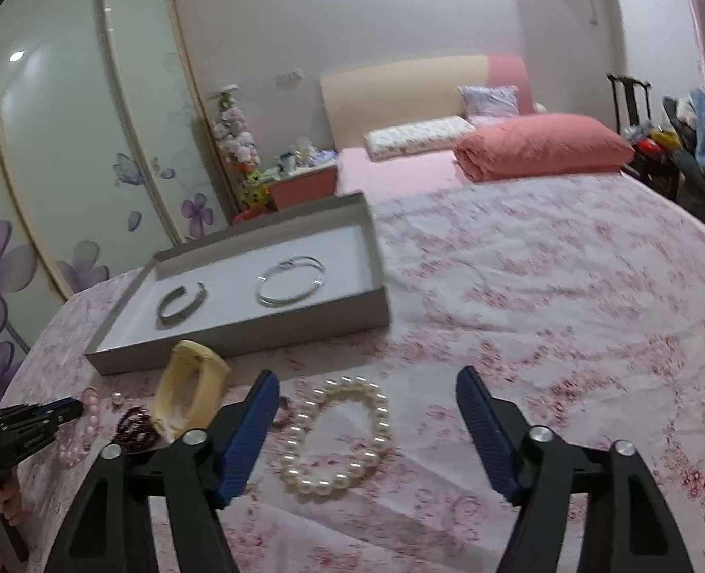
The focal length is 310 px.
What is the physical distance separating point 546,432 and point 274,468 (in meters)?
0.14

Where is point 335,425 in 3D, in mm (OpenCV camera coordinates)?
(-10, 80, 169)

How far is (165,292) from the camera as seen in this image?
0.36 meters

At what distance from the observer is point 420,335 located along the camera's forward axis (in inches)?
8.21

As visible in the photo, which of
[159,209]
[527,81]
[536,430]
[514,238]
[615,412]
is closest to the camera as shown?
[536,430]

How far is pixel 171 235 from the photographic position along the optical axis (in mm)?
1507

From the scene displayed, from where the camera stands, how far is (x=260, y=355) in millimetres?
230

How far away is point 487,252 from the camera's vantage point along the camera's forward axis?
26.6cm

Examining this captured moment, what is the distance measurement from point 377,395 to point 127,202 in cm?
155.6

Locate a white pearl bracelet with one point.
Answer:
[341,437]

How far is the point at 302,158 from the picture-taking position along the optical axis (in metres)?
1.96

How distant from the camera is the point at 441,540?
4.00 inches

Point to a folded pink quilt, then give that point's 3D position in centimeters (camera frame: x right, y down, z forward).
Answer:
(541, 152), at (66.2, -48.0, 88.9)

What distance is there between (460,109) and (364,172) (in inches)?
37.56

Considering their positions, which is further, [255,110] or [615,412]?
[255,110]

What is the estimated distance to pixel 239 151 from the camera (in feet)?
6.16

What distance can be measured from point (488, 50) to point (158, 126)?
7.253 feet

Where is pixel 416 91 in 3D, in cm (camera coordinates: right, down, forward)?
(41.4, -130.8, 177.8)

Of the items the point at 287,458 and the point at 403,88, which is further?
the point at 403,88
